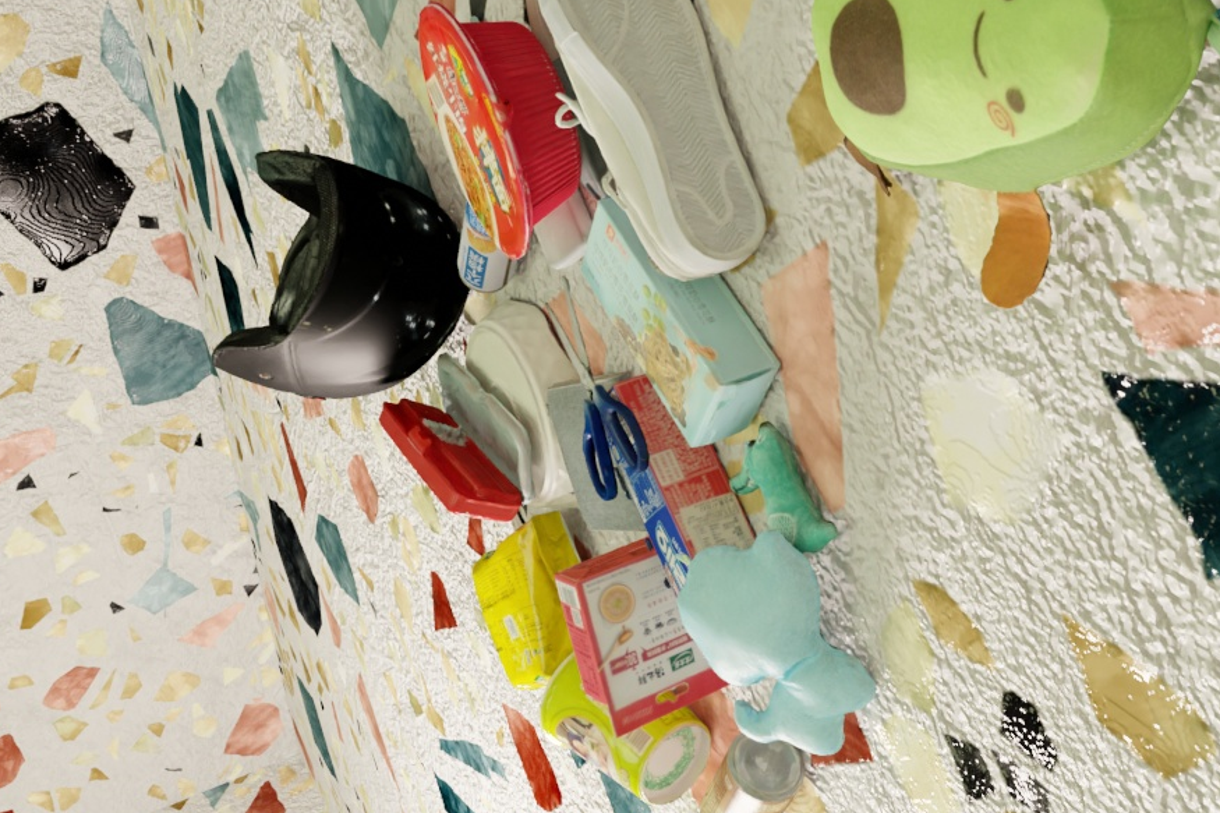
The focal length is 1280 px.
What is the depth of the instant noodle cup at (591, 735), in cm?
110.1
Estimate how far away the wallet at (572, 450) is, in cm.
106.1
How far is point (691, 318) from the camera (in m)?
0.850
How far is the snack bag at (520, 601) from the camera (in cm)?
126.2
